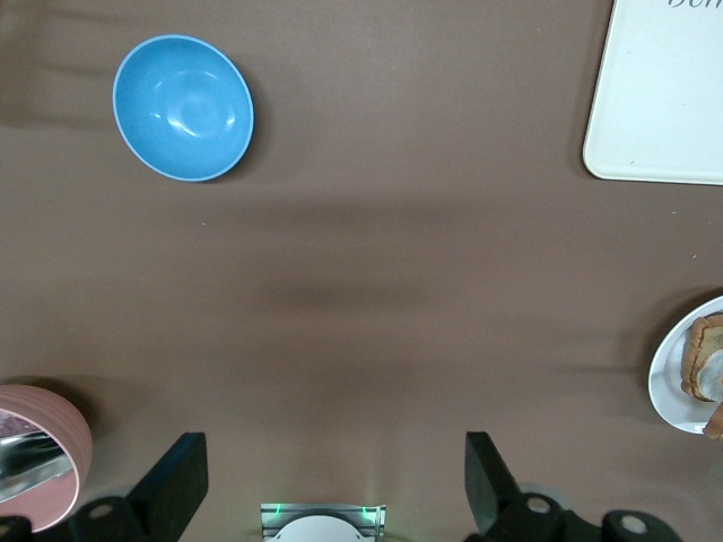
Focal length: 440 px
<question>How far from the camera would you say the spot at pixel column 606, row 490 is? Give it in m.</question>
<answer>0.687</answer>
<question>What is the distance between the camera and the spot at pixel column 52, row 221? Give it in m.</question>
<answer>0.506</answer>
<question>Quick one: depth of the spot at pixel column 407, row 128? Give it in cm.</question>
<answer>48.6</answer>
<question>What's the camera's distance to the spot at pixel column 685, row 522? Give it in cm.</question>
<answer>71.7</answer>
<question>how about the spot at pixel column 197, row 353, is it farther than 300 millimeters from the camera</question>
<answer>yes</answer>
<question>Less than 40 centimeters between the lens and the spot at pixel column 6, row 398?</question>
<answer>no</answer>
